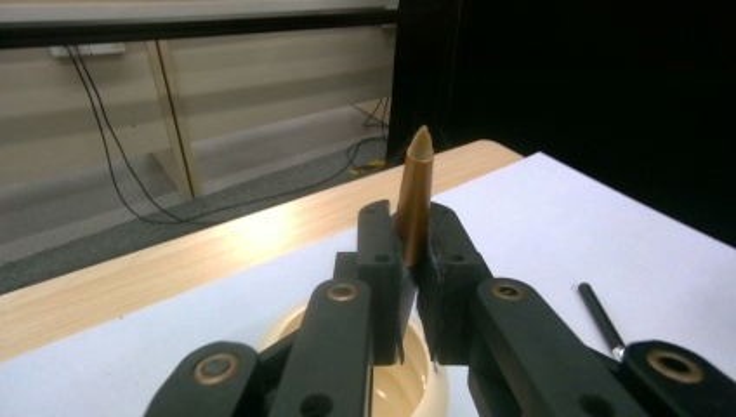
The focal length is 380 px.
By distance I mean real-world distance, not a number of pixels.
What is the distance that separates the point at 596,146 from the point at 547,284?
869mm

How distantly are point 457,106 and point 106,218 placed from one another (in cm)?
136.6

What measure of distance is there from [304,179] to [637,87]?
1.260 metres

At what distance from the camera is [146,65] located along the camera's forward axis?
45.29 inches

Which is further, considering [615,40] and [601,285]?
[615,40]

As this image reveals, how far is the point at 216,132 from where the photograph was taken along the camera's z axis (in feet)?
4.670

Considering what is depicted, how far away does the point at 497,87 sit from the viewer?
4.251 ft

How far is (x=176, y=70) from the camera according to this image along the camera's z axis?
122.4 cm

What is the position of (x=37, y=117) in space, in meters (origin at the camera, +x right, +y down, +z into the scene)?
(-0.911, -0.251, 1.031)

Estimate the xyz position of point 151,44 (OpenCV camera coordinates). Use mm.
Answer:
(-654, -499, 1135)

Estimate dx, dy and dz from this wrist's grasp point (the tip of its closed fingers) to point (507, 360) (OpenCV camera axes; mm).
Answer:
(11, 17, -54)

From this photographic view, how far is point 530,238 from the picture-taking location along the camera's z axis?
0.432m

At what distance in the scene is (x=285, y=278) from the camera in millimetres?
350

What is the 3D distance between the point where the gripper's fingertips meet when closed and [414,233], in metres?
0.021

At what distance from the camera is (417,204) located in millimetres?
88

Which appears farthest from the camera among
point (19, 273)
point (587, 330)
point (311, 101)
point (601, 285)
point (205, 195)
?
point (311, 101)

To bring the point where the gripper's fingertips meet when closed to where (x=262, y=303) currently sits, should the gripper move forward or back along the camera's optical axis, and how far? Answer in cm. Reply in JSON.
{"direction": "forward", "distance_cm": 21.4}

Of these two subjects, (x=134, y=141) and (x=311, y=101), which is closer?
(x=134, y=141)

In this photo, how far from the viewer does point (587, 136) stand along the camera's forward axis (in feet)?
3.527

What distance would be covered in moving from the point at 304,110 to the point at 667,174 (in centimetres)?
129.4

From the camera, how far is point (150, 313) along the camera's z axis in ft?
1.003

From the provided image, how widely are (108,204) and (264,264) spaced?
1273 millimetres

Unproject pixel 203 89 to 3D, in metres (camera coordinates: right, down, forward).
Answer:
(-0.571, -0.416, 1.312)

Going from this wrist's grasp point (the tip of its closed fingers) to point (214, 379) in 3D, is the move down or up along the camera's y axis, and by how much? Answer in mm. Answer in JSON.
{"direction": "down", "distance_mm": 18}

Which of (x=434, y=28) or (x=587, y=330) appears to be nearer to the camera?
(x=587, y=330)

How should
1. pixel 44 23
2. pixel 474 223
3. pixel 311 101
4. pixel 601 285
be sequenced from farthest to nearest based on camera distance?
pixel 311 101 > pixel 44 23 > pixel 474 223 > pixel 601 285
